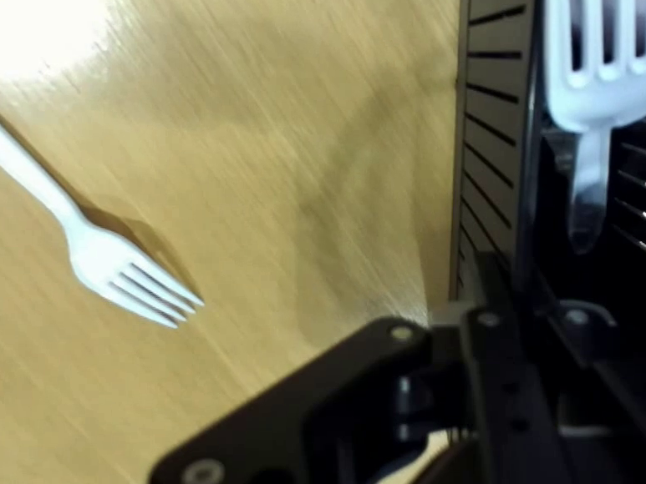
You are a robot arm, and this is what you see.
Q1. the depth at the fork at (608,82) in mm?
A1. About 139 mm.

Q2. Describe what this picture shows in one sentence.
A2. A white fork lies on a wood-grain surface beside a dark slotted container with another white pronged utensil in it, with a black gripper at the bottom.

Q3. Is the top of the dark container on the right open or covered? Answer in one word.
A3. Open

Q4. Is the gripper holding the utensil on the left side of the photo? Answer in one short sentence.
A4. No, the gripper is not holding it.

